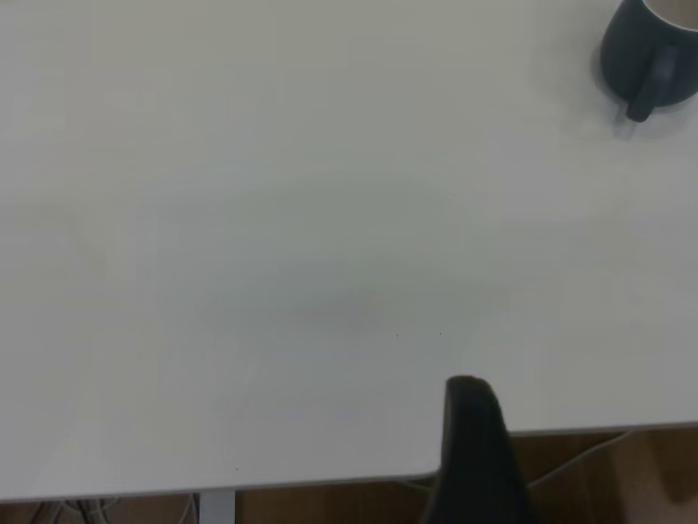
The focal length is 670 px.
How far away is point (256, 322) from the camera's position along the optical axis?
0.49m

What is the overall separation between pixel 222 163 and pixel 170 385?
18.5 cm

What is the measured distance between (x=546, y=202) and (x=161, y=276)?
303 millimetres

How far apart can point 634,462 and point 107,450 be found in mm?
1127

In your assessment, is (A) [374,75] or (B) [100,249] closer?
(B) [100,249]

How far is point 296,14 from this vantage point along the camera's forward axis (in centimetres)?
62.1

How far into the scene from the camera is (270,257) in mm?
517

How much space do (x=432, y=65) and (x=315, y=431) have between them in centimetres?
33.1

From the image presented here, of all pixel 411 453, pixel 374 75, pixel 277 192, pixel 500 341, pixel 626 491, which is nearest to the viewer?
pixel 411 453

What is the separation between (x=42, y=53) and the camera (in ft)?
1.98

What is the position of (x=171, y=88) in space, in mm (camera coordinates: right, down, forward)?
(-152, -149, 586)

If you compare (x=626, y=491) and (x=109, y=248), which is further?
(x=626, y=491)

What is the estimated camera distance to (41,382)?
477mm

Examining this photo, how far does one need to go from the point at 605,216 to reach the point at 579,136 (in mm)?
76

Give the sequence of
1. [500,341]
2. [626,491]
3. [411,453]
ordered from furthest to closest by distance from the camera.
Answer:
[626,491] → [500,341] → [411,453]

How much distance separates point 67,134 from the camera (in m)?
0.57

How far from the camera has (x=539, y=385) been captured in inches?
18.59

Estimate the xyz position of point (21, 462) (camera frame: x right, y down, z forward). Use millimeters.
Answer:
(-218, 134, 454)

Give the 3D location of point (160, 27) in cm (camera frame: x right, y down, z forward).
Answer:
(-16.9, -21.1, 61.6)

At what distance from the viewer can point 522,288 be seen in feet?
1.65

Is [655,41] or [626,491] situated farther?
[626,491]

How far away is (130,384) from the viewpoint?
47.6 centimetres

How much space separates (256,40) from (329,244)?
21.5 cm
